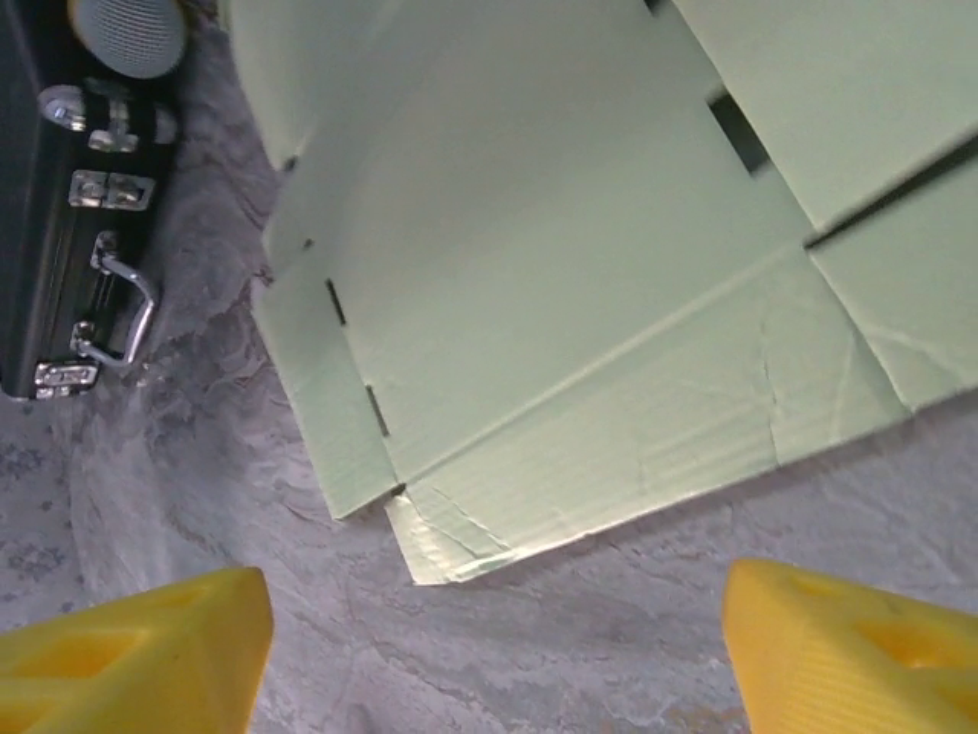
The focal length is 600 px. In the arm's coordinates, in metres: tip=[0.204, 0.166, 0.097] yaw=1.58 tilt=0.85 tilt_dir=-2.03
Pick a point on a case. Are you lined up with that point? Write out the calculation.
Case: pixel (46, 201)
Going straight down, the gripper lands at: (706, 491)
Offset right in the picture ≈ -0.357 m
Offset up in the picture ≈ 0.113 m
Picture right, in the arm's axes = (cos(yaw), sin(yaw)) = (cos(1.58), sin(1.58)) = (-0.009, 1.000)
Picture up, in the arm's axes = (-sin(yaw), cos(yaw)) = (-1.000, -0.009)
Move = offset right · picture right + offset up · picture up = -0.357 · (-0.009, 1.000) + 0.113 · (-1.000, -0.009) = (-0.110, -0.358) m
New position = tip + move = (0.204, 0.166) + (-0.110, -0.358) = (0.094, -0.192) m
Distance to move = √((-0.110)² + (-0.358)²) = 0.375 m
Lined up (within 0.02 m)? 0.375 ≥ 0.02, so no
